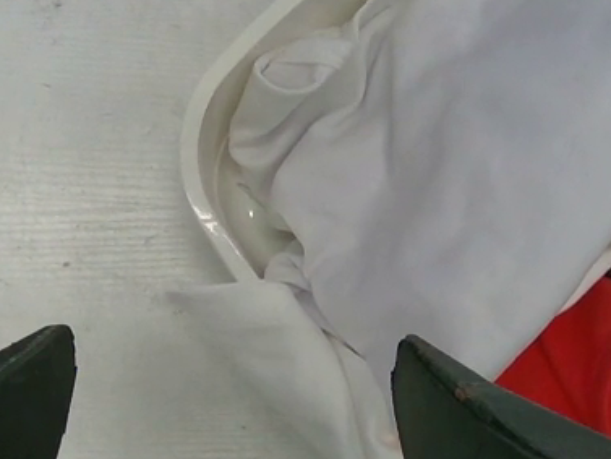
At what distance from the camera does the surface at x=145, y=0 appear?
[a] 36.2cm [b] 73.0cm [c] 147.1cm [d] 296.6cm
a

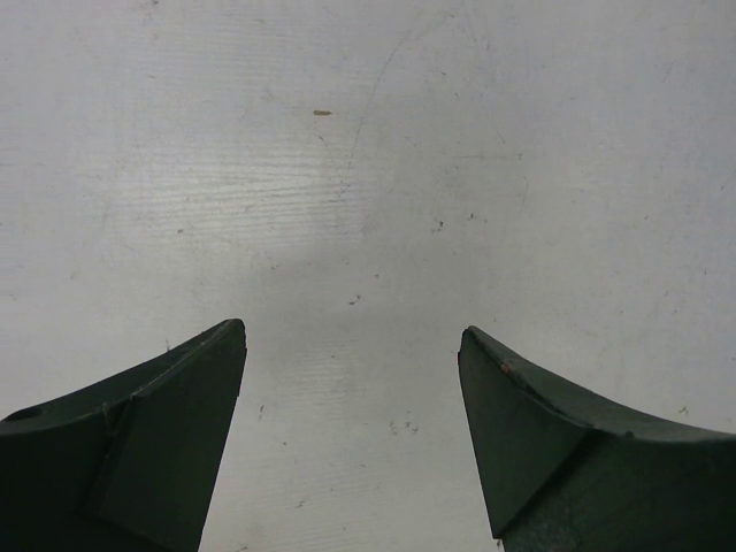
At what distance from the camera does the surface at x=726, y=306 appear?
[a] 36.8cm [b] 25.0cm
a

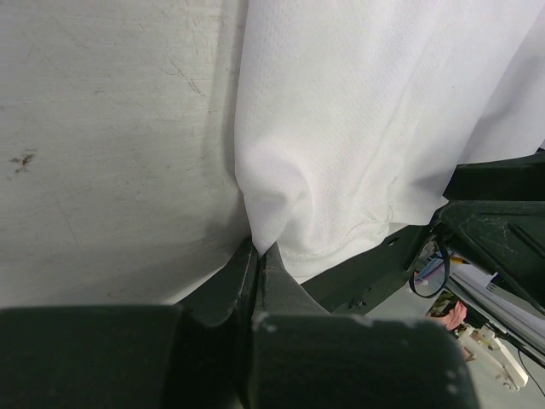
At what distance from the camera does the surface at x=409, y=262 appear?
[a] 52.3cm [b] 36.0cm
b

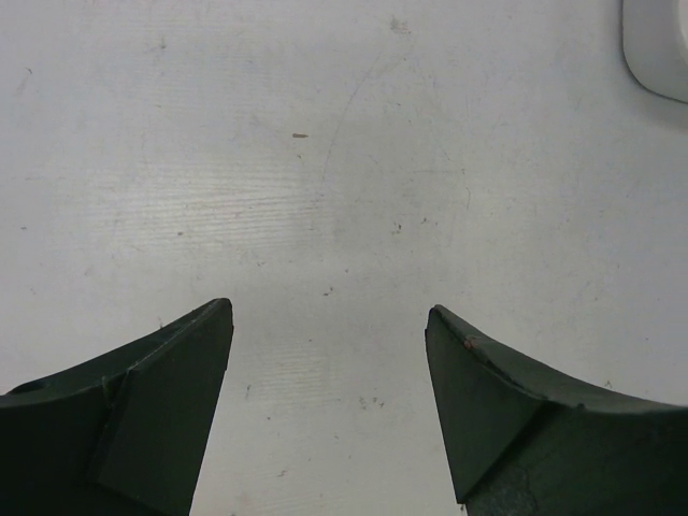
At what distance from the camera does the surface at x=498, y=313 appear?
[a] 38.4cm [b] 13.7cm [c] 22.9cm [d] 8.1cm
a

